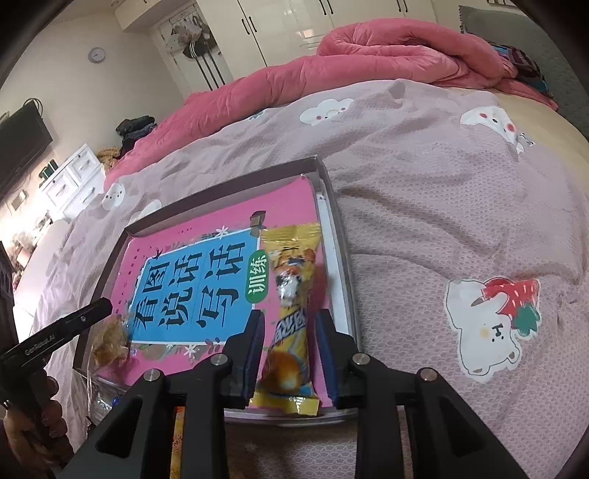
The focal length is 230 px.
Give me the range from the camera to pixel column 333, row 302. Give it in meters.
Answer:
0.15 m
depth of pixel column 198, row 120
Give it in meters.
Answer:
0.53 m
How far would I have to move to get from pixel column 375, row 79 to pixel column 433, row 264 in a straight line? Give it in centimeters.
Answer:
59 cm
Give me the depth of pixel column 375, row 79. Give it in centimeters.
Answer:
44 cm
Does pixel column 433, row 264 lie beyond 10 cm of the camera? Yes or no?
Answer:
yes
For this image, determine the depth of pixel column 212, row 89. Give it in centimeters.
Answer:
241 cm
